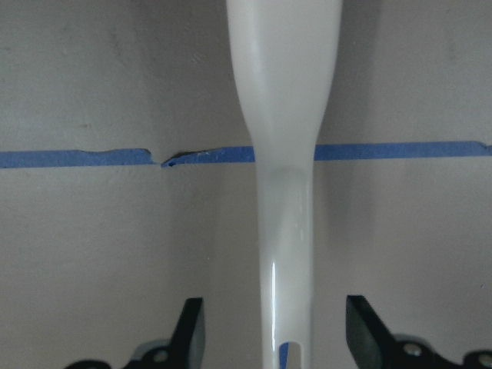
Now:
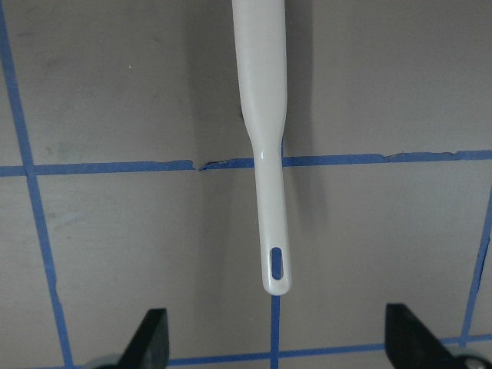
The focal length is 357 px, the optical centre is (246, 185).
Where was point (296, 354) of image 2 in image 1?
out of view
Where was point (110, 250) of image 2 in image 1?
[32, 278]
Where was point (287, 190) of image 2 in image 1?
[312, 197]
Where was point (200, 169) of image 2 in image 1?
[164, 164]
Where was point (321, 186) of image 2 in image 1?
[370, 191]
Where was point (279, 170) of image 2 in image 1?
[310, 202]
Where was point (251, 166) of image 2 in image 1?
[254, 159]
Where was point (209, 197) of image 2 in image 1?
[182, 207]
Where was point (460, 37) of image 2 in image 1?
out of view
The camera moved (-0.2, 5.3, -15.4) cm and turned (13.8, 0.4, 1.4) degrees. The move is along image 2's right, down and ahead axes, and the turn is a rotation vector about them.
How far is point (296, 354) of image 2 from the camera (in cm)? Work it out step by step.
In image 1: out of view, so can't triangulate
Estimated depth ≈ 43.1 cm
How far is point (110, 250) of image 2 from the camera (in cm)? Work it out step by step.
In image 1: (32, 278)
Lens distortion: small
Corrected for the turn = (32, 278) rotated by (-13.8, -0.4, -1.4) degrees = (10, 385)
Parallax in y = 385 - 250 = 135 px
Pixels from centre = 385 - 185 = 200 px
Depth = (focal length × move down - pixels from centre × move ahead) / parallax = (357 × 5.3 - 200 × (-15.4)) / 135 = (1892.1 - (-3080)) / 135 = 4972.1 / 135 = 36.8 cm
